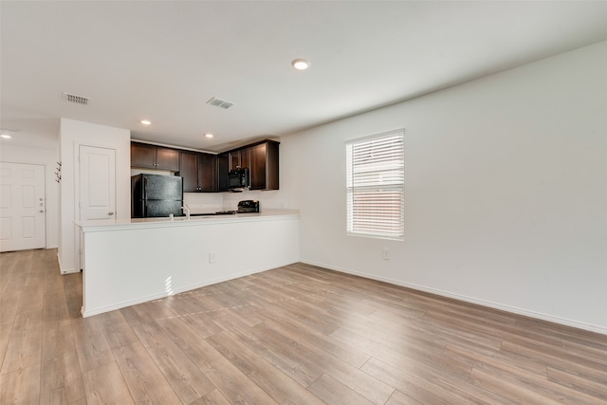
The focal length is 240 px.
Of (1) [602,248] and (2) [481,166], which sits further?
(2) [481,166]

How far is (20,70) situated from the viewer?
2.37m

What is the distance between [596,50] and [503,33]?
0.94 metres

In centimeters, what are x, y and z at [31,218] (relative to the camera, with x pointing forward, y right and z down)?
(583, -658, 39)

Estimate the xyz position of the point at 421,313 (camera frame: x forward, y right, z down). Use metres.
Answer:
(2.47, 1.21, 1.14)

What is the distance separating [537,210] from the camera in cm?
234

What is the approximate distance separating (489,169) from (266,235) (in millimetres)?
3219

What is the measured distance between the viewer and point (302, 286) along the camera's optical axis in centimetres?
328

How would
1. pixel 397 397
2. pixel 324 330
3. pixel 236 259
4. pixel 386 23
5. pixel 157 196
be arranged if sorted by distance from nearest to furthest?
pixel 397 397, pixel 386 23, pixel 324 330, pixel 236 259, pixel 157 196

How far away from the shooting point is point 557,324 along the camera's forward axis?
2.21 meters

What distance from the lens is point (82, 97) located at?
118 inches

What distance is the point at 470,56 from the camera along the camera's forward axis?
2.23 meters

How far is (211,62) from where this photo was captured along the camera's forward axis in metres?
2.29

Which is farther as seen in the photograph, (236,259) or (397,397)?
(236,259)

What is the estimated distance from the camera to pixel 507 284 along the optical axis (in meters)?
2.48

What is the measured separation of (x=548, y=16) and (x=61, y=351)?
4.47m

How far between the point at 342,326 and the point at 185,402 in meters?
1.35

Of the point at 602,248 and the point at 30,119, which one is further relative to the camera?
the point at 30,119

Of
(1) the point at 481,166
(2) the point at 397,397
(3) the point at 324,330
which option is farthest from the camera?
(1) the point at 481,166

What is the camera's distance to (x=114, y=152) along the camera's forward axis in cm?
430

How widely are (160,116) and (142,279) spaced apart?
7.87 feet

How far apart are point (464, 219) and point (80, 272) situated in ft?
19.0

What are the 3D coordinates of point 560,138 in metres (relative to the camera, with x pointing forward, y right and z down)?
(2.22, 2.37, -0.60)
